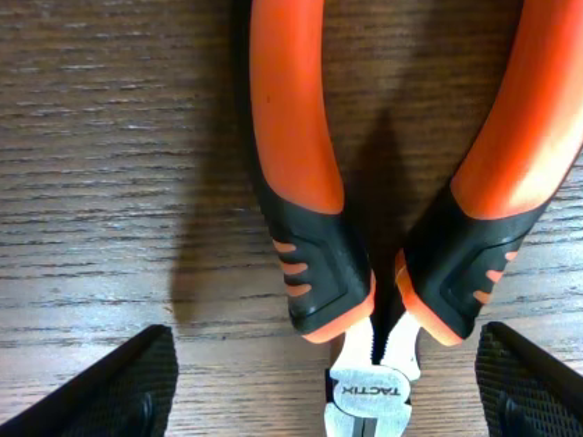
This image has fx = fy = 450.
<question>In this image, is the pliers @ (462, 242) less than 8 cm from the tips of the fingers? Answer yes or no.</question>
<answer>Yes</answer>
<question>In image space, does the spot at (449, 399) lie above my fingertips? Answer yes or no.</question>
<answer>No</answer>
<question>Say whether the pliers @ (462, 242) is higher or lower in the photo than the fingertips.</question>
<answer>Higher</answer>
